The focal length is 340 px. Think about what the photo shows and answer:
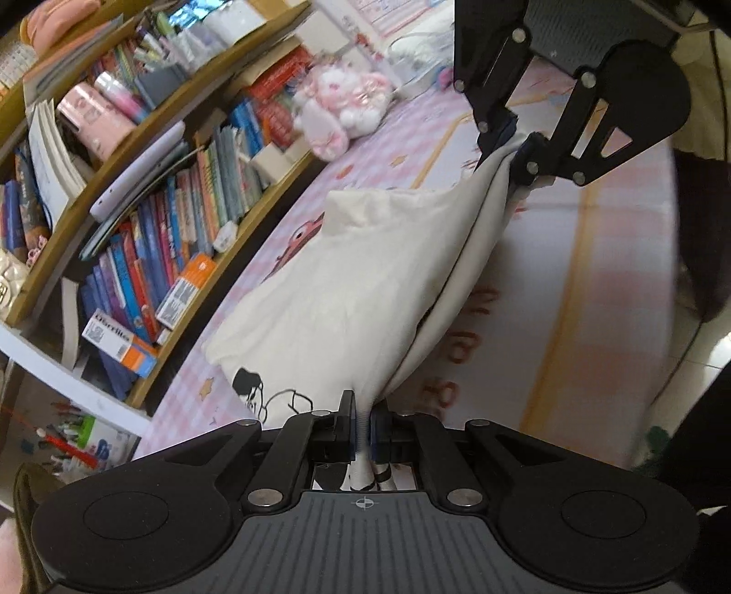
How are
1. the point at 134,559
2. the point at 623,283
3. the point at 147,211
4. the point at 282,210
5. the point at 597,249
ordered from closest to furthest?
the point at 134,559, the point at 623,283, the point at 597,249, the point at 147,211, the point at 282,210

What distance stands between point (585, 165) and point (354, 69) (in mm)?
654

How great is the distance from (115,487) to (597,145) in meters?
0.21

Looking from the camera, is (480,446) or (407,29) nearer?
(480,446)

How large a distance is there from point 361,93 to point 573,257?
0.57 m

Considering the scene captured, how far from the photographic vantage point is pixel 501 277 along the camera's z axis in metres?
0.22

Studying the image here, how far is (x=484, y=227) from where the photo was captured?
144 mm

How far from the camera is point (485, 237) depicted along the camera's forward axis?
0.14 m

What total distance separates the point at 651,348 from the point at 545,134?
0.840 ft

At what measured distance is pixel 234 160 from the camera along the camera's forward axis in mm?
622

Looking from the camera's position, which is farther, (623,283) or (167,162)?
(167,162)

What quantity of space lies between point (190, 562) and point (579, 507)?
71 millimetres

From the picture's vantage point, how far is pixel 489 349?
7.83 inches

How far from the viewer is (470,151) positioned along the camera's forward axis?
1.129 feet

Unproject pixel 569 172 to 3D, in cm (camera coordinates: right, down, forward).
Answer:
(10.1, -7.1, 13.7)

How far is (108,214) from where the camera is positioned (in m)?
0.46

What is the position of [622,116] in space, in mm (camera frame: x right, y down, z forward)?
(109, -85, 95)

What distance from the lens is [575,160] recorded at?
5.11 inches

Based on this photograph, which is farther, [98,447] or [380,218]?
[98,447]

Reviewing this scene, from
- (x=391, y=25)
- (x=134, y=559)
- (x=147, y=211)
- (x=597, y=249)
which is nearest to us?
(x=134, y=559)

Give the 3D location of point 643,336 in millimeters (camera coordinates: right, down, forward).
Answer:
(144, 11, 135)

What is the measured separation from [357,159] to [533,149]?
461 mm

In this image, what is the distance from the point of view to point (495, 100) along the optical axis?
146 mm
